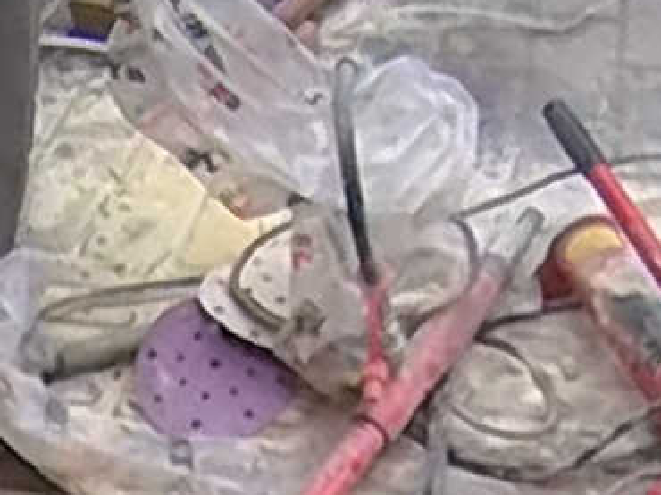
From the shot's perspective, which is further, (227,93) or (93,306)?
(93,306)

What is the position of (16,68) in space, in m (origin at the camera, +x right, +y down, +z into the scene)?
(-0.276, -0.157, 1.240)

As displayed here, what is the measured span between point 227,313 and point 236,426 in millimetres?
105

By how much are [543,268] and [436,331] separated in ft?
0.46

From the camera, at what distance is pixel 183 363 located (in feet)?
4.09

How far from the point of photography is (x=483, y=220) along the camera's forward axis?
1342mm

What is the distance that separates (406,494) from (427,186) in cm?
24.6

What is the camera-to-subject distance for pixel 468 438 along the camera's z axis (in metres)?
1.17

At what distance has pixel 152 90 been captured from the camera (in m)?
1.13

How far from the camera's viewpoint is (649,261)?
3.791 ft

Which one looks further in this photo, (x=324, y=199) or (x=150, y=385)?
(x=150, y=385)

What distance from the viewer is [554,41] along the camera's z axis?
1.63m

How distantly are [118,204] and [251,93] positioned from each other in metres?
0.40

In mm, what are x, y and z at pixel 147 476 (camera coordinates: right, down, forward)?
(-143, 178, 1130)

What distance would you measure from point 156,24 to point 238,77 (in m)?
0.08

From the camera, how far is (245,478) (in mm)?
1153

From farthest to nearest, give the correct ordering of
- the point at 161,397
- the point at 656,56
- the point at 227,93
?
the point at 656,56 > the point at 161,397 > the point at 227,93

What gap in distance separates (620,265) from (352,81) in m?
0.27

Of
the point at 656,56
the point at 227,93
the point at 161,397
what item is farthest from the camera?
the point at 656,56

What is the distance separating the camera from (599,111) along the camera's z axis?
60.40 inches

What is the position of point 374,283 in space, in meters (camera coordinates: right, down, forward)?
(0.034, 0.027, 1.120)

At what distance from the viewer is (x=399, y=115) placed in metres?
1.18

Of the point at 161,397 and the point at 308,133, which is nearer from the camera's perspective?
the point at 308,133
